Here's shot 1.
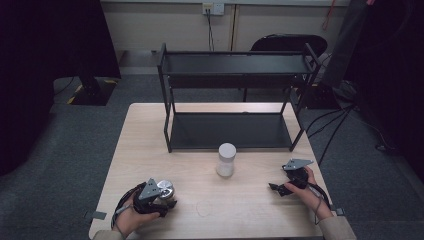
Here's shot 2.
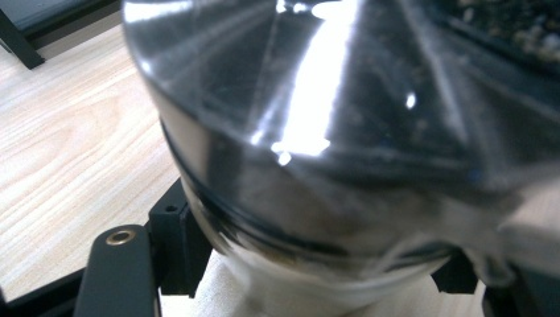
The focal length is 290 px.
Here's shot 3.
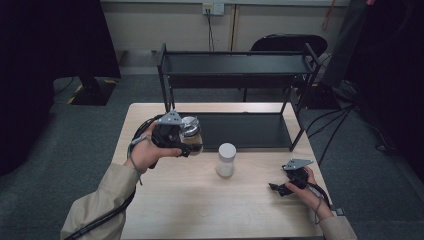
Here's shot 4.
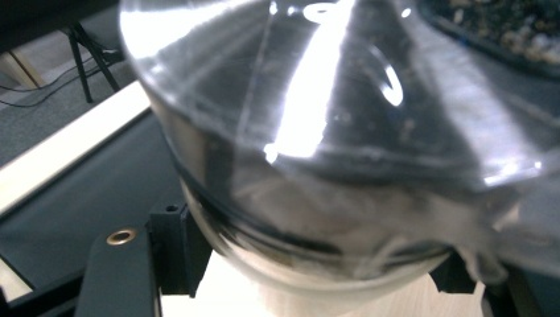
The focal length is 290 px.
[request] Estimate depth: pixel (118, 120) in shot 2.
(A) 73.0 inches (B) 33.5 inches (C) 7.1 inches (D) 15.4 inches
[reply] C
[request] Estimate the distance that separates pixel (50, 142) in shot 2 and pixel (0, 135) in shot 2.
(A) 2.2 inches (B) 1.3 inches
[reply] B
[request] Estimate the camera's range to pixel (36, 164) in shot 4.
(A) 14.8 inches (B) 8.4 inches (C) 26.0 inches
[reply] A
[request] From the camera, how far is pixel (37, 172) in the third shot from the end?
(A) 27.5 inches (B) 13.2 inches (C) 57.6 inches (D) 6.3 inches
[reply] D
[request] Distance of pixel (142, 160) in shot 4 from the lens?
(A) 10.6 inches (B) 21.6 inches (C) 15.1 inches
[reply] C
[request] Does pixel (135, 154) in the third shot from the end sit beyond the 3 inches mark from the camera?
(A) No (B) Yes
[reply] B
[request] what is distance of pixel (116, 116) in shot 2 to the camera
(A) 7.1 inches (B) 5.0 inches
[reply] A
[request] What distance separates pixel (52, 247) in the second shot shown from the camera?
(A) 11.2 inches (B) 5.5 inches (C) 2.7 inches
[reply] B
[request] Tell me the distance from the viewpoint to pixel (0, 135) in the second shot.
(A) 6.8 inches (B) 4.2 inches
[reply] A
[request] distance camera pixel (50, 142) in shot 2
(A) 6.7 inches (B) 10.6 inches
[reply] A
